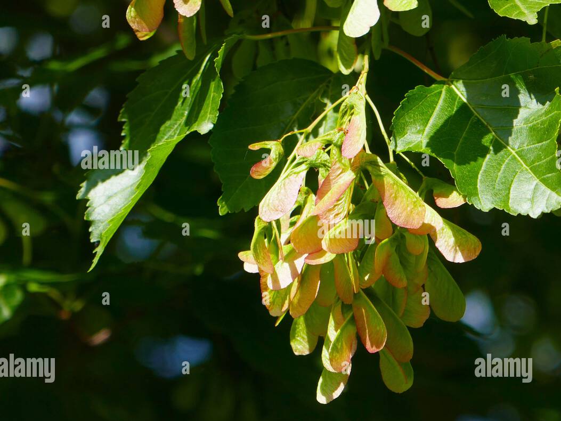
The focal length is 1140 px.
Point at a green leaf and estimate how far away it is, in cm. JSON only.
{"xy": [154, 133], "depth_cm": 34.2}
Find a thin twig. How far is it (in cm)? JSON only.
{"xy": [288, 32], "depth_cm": 33.8}
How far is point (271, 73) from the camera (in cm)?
34.1
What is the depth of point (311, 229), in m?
0.279
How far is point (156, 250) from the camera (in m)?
0.433
